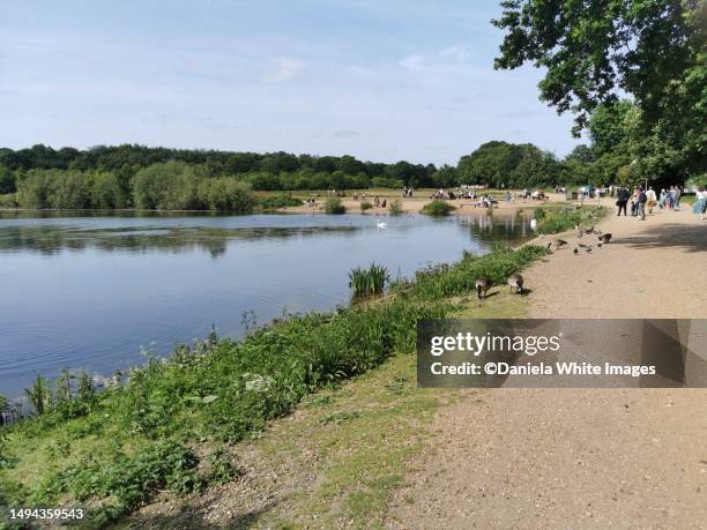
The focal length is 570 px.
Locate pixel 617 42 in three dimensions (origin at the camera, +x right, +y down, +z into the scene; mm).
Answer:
(7591, -6412, 16516)

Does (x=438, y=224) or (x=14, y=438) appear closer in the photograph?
(x=14, y=438)

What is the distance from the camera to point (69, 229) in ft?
184

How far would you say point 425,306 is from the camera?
41.1 feet

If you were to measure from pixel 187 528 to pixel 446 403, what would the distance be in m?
3.49

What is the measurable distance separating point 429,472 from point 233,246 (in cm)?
3366

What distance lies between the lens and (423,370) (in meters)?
8.58

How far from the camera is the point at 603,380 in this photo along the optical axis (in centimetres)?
752

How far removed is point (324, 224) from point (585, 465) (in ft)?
182

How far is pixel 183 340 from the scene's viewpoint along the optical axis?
14562 mm

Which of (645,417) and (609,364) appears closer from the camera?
(645,417)

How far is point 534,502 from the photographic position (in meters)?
4.79

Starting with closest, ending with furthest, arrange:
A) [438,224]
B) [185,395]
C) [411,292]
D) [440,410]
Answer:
[440,410] < [185,395] < [411,292] < [438,224]

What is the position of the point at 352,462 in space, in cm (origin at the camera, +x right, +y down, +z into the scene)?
(-1, 199, 577)

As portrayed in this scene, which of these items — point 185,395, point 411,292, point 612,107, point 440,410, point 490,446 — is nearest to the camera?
point 490,446

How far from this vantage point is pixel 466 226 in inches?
2057

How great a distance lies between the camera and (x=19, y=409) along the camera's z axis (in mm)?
9898

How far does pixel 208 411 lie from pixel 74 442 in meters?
1.80

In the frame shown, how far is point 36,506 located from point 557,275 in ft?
42.3

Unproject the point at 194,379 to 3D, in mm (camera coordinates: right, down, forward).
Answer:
(-2526, 1819, 9133)

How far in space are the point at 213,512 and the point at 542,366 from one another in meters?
5.06

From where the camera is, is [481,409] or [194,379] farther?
[194,379]

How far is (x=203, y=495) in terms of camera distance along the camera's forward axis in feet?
17.9
